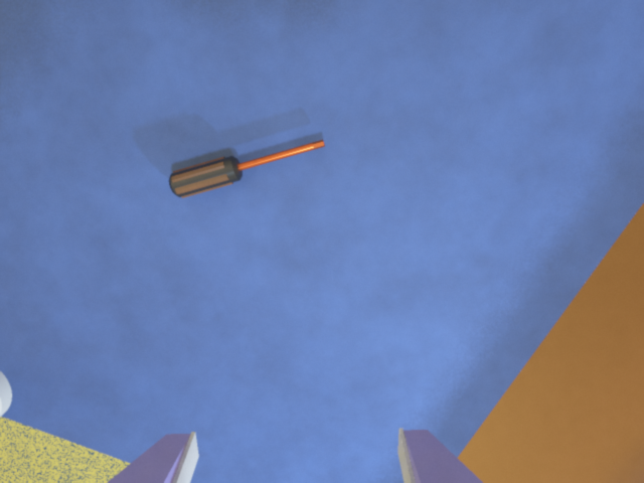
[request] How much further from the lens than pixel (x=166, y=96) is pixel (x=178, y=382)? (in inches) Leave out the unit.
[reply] 3.9
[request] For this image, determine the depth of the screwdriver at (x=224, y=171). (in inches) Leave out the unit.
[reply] 15.8
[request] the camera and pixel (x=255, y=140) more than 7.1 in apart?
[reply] yep
